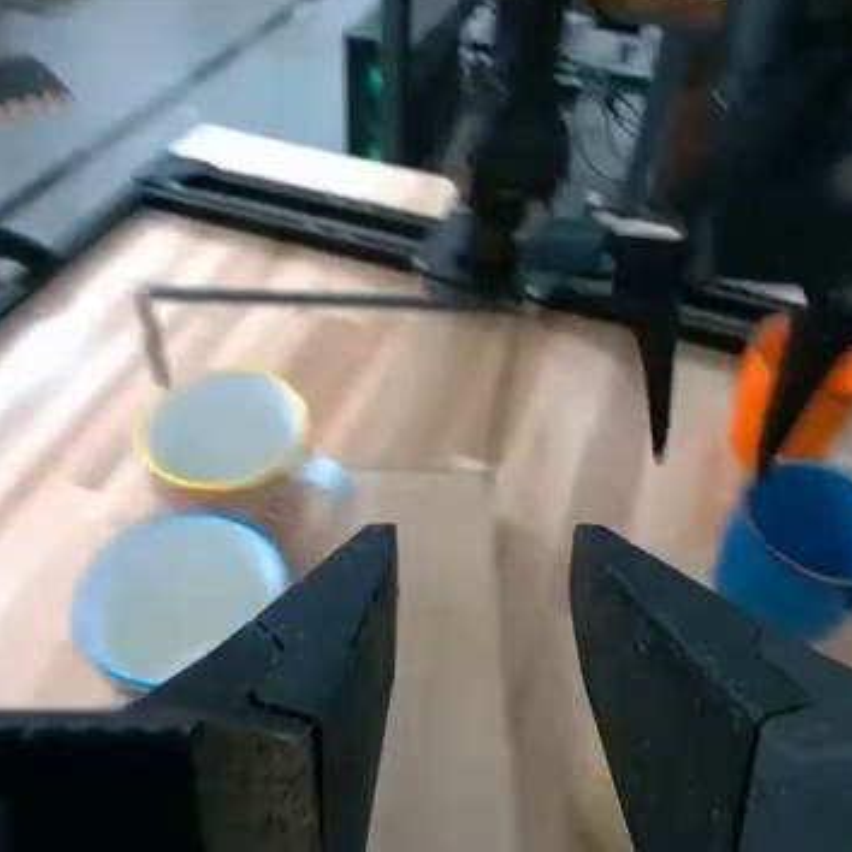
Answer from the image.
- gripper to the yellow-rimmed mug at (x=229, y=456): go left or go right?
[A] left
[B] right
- A
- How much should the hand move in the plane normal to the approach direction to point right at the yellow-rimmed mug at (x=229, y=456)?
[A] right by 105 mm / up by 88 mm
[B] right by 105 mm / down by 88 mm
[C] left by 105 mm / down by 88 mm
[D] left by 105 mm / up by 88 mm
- C
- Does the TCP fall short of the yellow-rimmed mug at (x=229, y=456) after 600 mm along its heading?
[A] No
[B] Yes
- A
